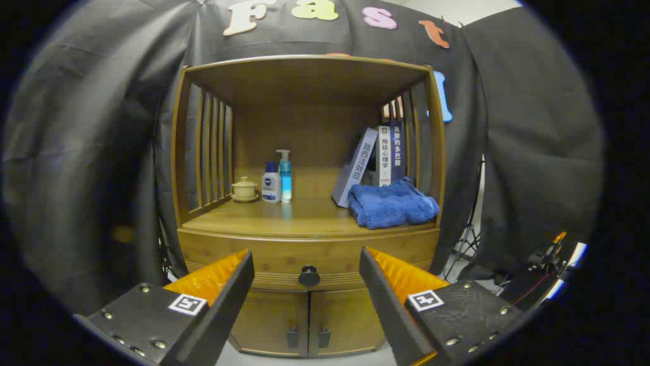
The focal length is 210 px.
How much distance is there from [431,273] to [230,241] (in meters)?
1.181

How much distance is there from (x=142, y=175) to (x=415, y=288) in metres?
0.856

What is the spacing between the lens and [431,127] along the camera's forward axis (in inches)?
15.27

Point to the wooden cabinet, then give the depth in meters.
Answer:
(308,191), 0.712 meters

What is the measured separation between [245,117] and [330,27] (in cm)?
62.0

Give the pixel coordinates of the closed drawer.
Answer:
[309, 258]

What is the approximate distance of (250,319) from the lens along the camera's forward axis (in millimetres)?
364

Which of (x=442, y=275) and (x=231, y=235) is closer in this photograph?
(x=231, y=235)

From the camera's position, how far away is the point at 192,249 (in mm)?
327

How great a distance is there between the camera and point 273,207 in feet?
1.793

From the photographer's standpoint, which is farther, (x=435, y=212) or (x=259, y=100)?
(x=259, y=100)

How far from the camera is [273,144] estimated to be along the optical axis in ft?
2.219

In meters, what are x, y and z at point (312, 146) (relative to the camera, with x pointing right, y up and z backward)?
(-0.043, 0.141, -0.693)

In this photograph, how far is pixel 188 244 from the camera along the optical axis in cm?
32.4

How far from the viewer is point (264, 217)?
0.450 meters

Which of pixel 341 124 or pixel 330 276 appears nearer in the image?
pixel 330 276

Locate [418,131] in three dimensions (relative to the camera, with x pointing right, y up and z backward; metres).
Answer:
(0.237, 0.145, -0.463)

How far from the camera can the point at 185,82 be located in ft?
1.032

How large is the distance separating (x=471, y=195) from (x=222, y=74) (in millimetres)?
1223
